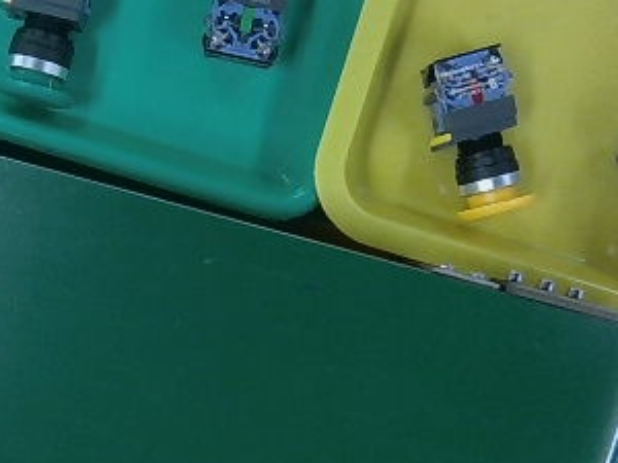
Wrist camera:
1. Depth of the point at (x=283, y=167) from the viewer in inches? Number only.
19
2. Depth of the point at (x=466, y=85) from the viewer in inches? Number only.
18
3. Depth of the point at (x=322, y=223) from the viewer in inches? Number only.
19
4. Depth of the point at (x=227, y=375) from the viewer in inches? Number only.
16
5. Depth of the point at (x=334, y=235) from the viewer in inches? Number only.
19
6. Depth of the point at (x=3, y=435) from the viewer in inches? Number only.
16
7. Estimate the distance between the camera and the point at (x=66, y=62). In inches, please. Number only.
18
